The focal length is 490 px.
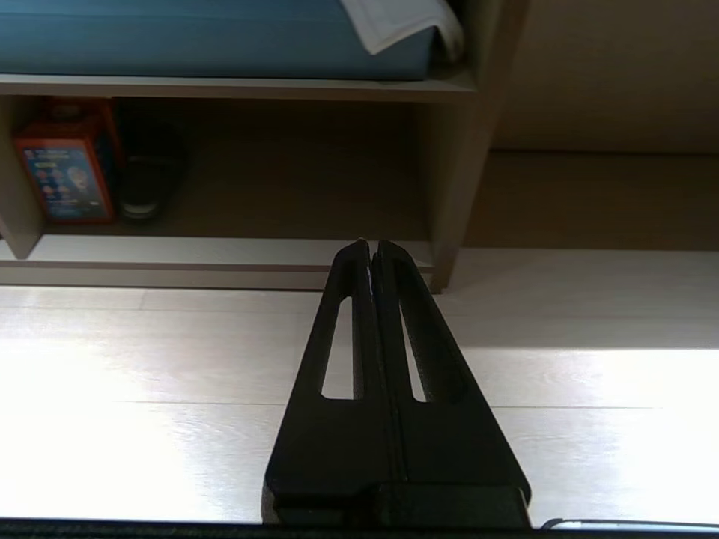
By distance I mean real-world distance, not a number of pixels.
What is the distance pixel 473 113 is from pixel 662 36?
744mm

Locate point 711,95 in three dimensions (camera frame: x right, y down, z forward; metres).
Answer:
(0.872, -0.433, 1.262)

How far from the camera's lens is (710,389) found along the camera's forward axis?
2.898ft

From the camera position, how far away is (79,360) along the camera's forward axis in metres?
0.829

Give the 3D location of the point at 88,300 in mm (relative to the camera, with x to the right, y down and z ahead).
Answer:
(-532, 60, 916)

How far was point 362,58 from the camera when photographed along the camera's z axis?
666 millimetres

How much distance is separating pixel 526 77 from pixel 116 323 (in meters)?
1.079

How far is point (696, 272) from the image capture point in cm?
107.7

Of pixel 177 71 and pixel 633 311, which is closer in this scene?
pixel 177 71

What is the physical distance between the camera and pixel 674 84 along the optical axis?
4.061 feet

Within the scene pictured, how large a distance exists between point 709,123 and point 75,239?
1.553m

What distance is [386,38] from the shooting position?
63.7 centimetres

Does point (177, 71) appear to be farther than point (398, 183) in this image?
No

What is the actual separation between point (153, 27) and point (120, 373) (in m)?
0.557

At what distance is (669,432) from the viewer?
32.37 inches

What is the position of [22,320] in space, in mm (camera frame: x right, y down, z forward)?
(-639, 95, 875)

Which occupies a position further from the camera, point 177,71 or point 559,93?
point 559,93

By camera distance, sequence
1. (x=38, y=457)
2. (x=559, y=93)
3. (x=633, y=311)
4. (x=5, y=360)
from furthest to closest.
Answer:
1. (x=559, y=93)
2. (x=633, y=311)
3. (x=5, y=360)
4. (x=38, y=457)

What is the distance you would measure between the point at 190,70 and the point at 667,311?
981 millimetres

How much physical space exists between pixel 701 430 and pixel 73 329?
110.9 centimetres

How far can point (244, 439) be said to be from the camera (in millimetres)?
757

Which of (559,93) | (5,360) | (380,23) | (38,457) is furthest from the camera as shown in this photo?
(559,93)

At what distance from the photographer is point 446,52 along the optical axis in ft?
2.346
